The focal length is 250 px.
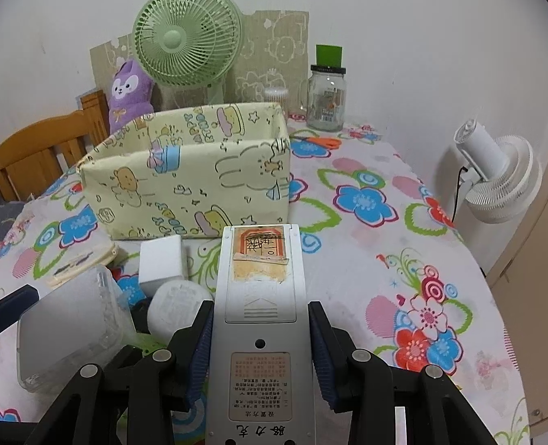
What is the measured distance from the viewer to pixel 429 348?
0.15 m

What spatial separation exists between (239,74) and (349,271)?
1.817 feet

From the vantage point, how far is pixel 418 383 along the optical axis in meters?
0.06

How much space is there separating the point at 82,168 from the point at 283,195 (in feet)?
0.60

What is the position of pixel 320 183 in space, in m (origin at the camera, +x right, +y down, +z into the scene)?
(0.060, -0.051, 0.320)

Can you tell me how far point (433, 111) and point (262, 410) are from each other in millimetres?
784

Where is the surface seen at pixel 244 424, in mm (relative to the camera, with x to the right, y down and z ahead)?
(-10, 75, 71)

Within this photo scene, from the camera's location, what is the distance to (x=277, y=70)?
539 millimetres

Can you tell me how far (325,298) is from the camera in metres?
0.19

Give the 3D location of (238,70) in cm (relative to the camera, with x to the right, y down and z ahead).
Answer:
(-8.4, -38.2, 53.9)

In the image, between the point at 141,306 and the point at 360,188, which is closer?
the point at 141,306

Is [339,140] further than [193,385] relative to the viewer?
Yes

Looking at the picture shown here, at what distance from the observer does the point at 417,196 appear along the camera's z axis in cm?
30.8

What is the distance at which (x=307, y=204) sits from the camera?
28.4cm

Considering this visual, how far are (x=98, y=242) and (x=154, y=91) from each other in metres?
0.51

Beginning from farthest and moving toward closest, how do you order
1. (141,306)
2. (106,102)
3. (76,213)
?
1. (106,102)
2. (76,213)
3. (141,306)

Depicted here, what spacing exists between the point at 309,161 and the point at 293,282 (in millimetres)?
291

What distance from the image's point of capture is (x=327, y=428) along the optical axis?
0.362 feet

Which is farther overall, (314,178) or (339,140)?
(339,140)

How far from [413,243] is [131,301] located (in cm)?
28.0

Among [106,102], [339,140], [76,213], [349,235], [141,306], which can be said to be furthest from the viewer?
[106,102]

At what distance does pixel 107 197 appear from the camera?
198mm

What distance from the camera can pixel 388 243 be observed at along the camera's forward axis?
0.23m
